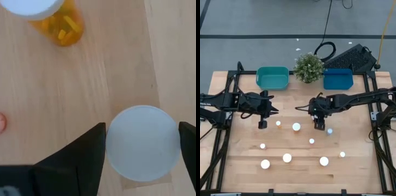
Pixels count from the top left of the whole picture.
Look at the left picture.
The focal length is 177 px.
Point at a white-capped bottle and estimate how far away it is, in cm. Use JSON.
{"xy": [141, 142], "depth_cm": 10.3}
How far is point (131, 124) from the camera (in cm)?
10.4
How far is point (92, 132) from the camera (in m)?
0.09
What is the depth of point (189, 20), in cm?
17.4
